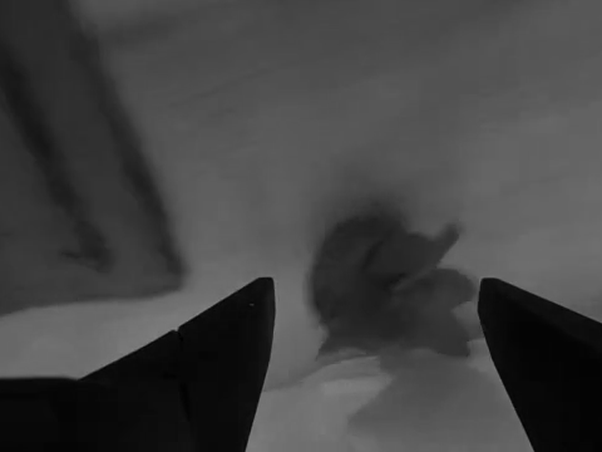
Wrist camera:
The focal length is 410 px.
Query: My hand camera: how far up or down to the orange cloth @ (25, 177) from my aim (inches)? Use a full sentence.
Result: Measured in the wrist cam image, the orange cloth @ (25, 177)'s vertical distance from the end effector's aim line is 1.4 inches up.
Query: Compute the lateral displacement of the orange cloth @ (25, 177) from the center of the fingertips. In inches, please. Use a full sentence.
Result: The side offset from the fingertips to the orange cloth @ (25, 177) works out to 3.0 inches to the left.
